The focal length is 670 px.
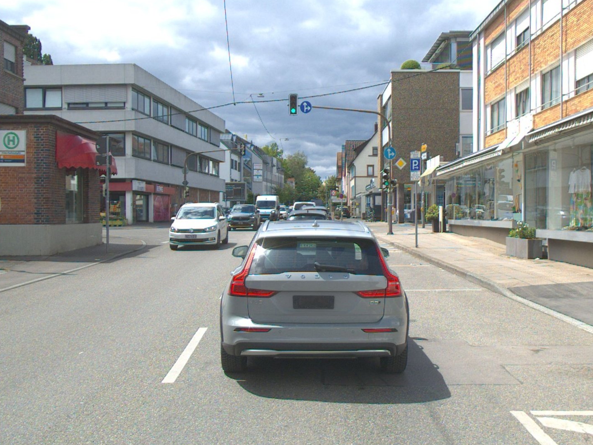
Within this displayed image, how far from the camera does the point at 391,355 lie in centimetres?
583

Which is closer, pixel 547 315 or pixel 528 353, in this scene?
pixel 528 353

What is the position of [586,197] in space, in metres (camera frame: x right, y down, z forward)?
(7.16, -0.60, 16.35)

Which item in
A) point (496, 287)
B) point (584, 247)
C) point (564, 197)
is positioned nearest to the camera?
point (496, 287)

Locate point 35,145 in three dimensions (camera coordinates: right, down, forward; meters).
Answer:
(-8.19, -2.30, 21.46)

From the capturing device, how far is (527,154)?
19902 millimetres

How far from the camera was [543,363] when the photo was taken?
23.2 ft

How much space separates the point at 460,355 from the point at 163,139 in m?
56.5

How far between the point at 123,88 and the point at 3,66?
74.0ft

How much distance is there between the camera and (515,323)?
9524 mm

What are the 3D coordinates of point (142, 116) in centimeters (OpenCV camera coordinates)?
(-1271, -831, 5617)

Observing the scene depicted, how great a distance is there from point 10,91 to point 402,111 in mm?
27571

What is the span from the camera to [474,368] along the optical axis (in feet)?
22.6

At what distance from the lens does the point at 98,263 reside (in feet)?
66.0

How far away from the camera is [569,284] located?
41.4ft

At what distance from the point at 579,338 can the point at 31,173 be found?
1794 centimetres

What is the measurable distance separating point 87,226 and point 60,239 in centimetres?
257

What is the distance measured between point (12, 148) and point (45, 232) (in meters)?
4.22

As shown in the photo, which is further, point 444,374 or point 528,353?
point 528,353

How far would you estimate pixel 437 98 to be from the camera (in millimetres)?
49953

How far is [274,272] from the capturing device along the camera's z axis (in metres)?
5.82

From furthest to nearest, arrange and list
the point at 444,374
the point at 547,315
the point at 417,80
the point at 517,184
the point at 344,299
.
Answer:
1. the point at 417,80
2. the point at 517,184
3. the point at 547,315
4. the point at 444,374
5. the point at 344,299

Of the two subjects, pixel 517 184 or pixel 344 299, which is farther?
pixel 517 184
